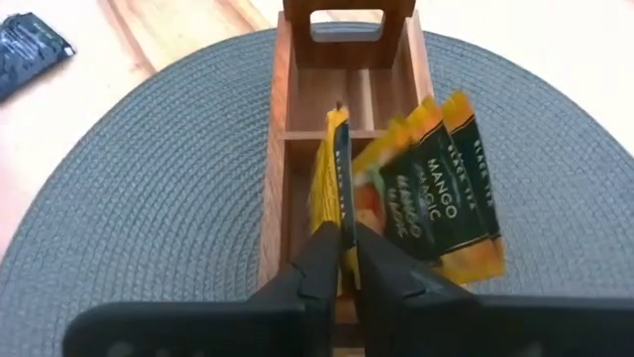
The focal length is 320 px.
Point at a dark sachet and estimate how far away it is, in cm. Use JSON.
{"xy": [461, 124], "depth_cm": 11.2}
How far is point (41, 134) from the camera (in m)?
0.212
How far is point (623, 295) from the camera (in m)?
0.159
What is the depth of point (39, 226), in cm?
18.4
